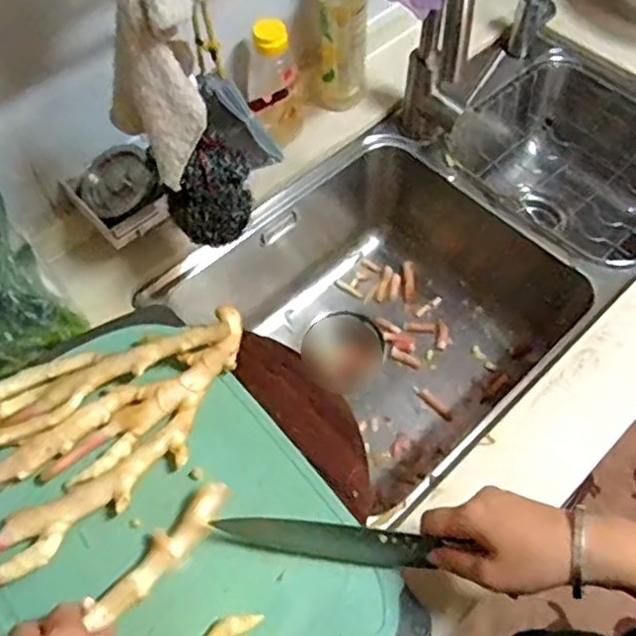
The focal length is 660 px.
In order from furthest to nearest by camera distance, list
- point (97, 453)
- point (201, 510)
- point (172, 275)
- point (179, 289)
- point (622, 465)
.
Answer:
point (622, 465) > point (179, 289) > point (172, 275) > point (97, 453) > point (201, 510)

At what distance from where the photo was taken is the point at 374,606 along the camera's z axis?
52.1 centimetres

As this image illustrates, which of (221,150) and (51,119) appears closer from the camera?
(221,150)

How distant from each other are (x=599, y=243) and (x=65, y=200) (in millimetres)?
684

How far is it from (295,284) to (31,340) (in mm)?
444

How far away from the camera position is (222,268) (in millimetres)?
953

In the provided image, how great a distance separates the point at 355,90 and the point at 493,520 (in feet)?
1.972

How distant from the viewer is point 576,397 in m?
0.663

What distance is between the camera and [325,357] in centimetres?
96.3

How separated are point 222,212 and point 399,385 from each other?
0.396 meters

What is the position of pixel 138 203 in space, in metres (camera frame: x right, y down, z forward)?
(-0.195, -0.124, 0.730)

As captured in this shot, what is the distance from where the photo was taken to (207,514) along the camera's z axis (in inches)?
20.83

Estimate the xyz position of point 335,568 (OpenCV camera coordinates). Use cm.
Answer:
(1.4, 20.5, 53.8)

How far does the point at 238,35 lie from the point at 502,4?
1.587ft

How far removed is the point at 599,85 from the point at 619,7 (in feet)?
0.420

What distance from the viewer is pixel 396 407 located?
0.880m

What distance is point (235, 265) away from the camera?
0.964 metres

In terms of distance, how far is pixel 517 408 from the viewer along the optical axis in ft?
2.151

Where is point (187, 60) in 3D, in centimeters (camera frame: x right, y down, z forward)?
(-10.0, -19.6, 51.3)

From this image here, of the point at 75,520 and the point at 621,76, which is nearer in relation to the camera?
the point at 75,520

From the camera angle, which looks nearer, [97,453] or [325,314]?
[97,453]

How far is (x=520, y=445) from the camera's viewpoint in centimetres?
64.0

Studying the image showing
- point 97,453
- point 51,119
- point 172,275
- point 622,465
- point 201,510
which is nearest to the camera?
point 201,510
